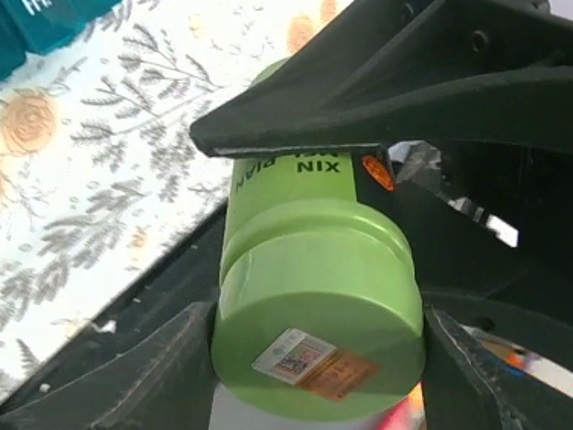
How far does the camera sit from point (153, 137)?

about 35.1 cm

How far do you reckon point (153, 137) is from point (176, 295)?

about 10.8 cm

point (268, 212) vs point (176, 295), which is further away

point (176, 295)

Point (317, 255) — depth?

about 12.7 cm

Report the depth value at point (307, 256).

about 12.7 cm

